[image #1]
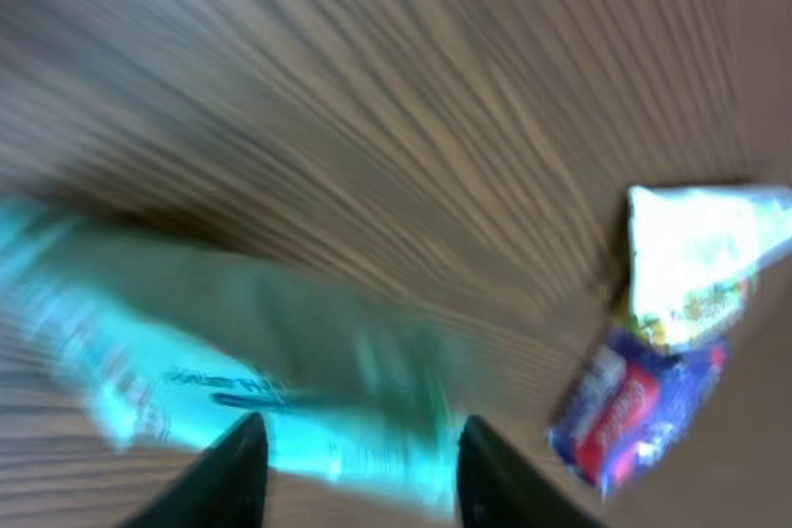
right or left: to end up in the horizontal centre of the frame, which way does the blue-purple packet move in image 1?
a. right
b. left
b

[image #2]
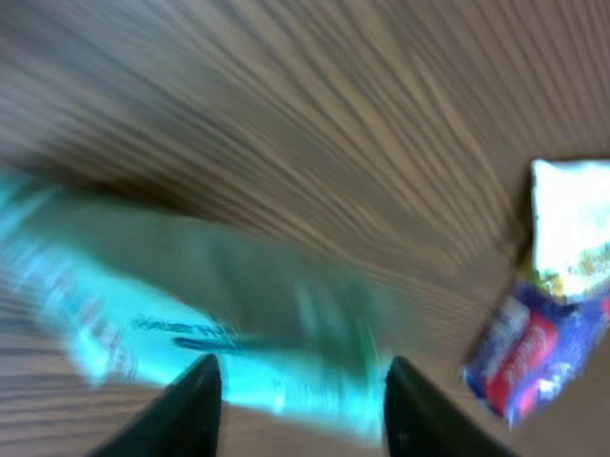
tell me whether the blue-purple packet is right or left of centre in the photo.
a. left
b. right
b

